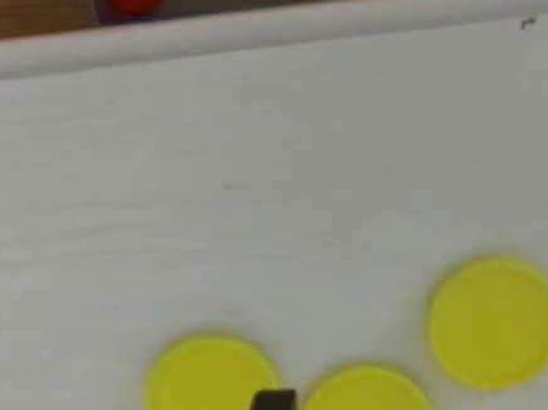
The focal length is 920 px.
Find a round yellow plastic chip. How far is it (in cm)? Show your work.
Location: (497, 304)
Opposite edges: (495, 256), (495, 389)
Apparent size = 389 - 256 = 133 px
Physical size ≈ 3.3 cm
Distance = focal length × physical size / apparent size = 920 × 3.3 / 133 = 22.8 cm
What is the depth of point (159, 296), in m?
0.21
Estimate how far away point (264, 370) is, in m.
0.22
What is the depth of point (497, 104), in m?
0.20
